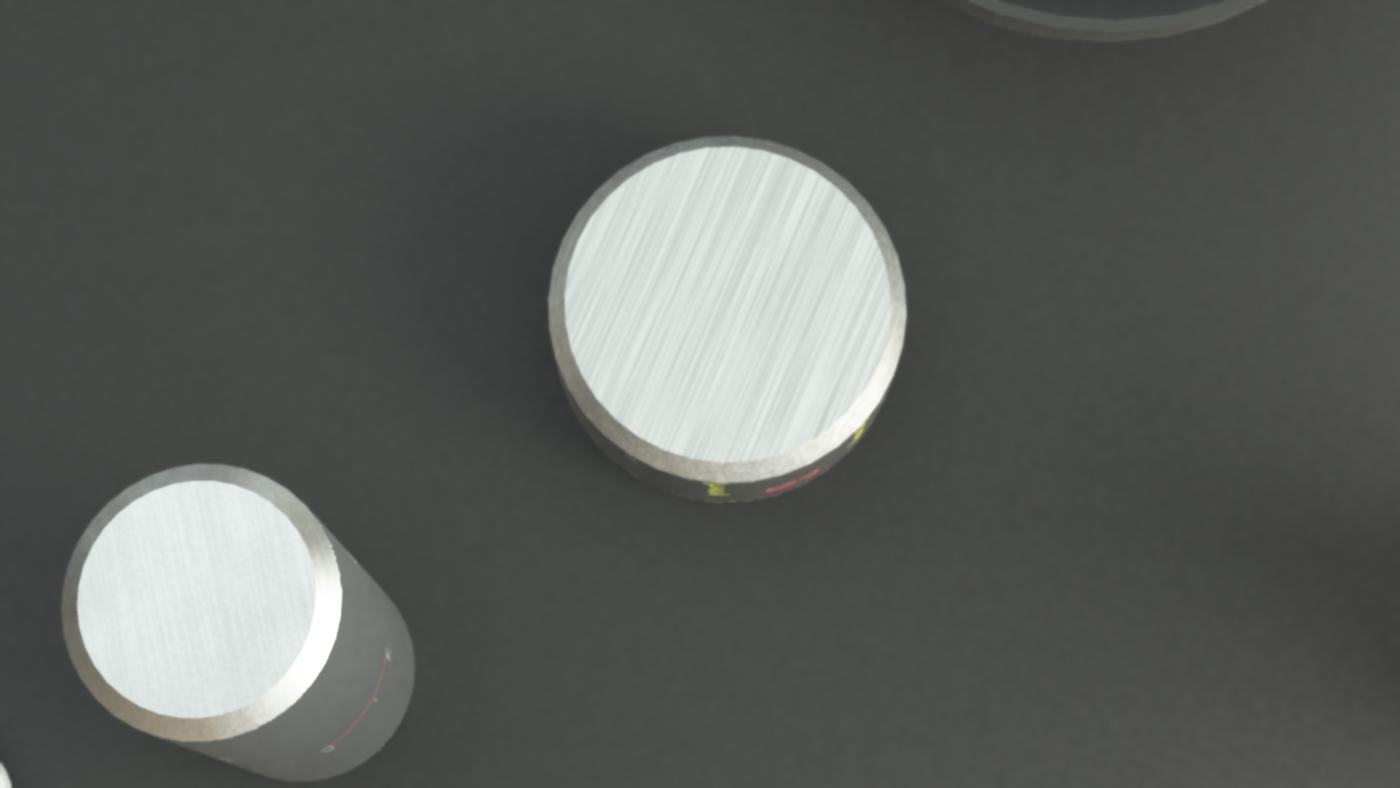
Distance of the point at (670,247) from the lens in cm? Its depth is about 57.3 cm.
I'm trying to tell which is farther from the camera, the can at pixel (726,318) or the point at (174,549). Probably the can at pixel (726,318).
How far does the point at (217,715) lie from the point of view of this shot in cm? The point at (217,715) sits about 45.0 cm away.
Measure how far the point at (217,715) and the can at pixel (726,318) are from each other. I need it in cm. Just about 17.2 cm.
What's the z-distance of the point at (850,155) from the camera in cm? That's 61.4 cm.
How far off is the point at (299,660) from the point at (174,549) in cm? They're about 3.2 cm apart.
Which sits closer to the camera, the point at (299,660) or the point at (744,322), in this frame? Going with the point at (299,660).
